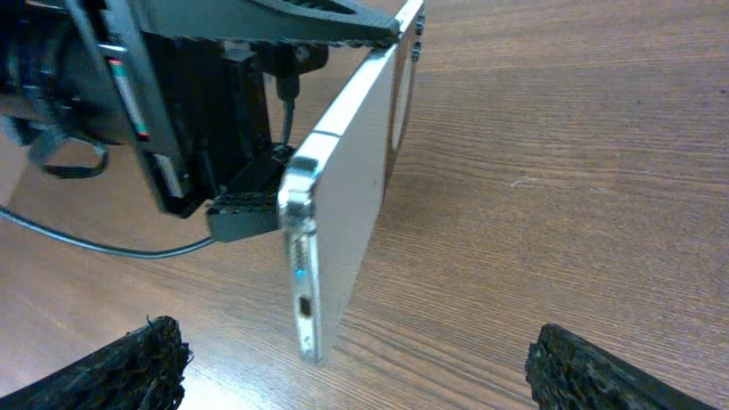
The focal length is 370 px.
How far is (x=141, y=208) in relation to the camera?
50.1 cm

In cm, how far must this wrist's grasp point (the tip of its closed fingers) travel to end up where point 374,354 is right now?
21.3

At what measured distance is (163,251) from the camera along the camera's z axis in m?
0.451

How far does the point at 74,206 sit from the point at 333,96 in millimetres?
481

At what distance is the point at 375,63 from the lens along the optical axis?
0.355ft

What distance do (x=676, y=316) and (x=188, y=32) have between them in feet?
0.942

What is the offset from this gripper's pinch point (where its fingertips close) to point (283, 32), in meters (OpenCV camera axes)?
(-0.024, -0.088, 0.019)

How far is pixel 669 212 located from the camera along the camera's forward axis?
235 millimetres

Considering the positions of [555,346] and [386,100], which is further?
[386,100]

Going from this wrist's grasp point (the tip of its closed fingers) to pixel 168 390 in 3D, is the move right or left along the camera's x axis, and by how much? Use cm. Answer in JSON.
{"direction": "left", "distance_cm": 4.6}

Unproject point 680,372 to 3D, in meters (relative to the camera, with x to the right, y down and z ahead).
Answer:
(0.181, 0.096, 0.208)

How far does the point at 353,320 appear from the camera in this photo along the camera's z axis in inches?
12.11

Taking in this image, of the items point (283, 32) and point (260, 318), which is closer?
point (283, 32)

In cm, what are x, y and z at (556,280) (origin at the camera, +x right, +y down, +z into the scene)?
(13.3, 5.2, 25.1)

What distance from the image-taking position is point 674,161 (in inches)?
9.56

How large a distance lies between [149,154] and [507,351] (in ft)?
0.798

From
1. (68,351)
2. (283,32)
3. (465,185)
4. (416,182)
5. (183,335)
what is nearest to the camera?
(283,32)

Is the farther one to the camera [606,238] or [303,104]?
[303,104]

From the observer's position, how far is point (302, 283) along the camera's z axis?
0.082 m

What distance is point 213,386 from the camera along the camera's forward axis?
349mm

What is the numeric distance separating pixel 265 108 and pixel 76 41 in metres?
0.081

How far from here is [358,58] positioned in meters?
0.410

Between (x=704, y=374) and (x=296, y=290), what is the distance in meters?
0.249

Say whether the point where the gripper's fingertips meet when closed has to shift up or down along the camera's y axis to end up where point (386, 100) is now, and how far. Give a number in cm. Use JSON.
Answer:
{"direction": "up", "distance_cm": 6.9}

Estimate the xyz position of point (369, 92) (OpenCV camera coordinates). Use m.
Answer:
(0.002, -0.029, 0.096)

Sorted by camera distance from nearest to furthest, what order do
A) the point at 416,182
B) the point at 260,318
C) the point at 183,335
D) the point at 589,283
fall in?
1. the point at 589,283
2. the point at 416,182
3. the point at 260,318
4. the point at 183,335

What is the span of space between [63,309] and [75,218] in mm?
146
